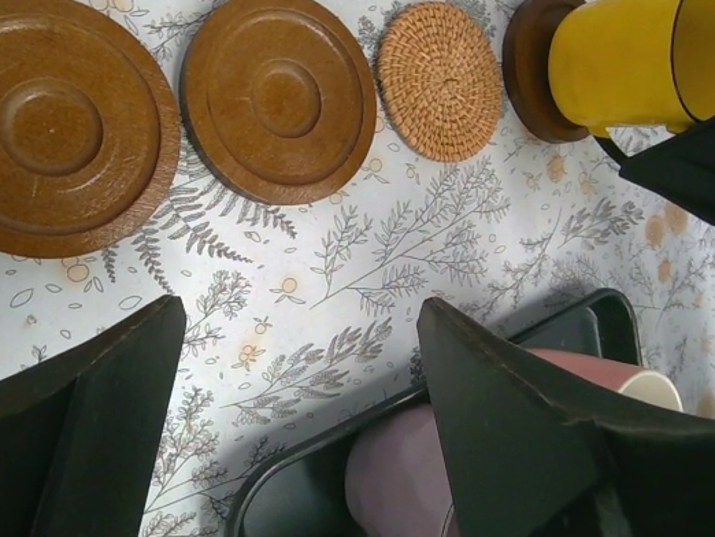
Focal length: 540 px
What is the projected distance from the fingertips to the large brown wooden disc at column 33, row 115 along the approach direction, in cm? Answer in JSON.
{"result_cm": 10.0}
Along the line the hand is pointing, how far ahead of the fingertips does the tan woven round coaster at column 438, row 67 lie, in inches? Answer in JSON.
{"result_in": 8.3}
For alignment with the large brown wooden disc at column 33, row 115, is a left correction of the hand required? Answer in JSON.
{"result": true}
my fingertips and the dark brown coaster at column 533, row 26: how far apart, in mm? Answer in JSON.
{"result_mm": 311}
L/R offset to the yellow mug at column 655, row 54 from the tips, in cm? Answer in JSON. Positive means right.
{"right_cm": 19.5}
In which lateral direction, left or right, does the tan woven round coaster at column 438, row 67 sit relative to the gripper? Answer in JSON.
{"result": "right"}
